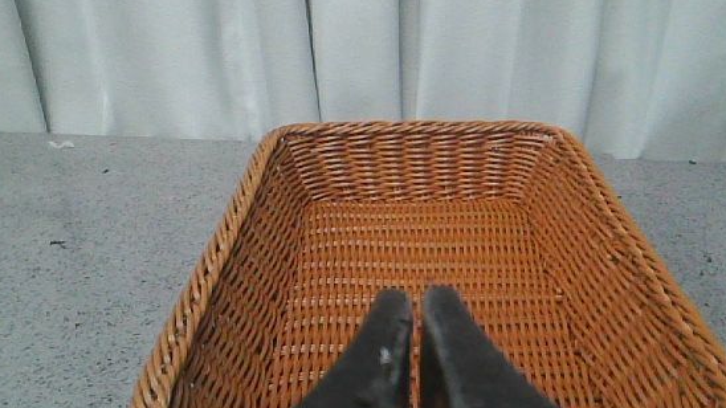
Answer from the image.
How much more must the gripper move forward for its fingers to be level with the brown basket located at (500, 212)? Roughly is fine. Approx. 14 inches.
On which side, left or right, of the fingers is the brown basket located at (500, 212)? From what I can see, right.
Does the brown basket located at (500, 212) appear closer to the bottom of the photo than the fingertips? No.
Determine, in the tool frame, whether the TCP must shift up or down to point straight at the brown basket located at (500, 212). Shift down.
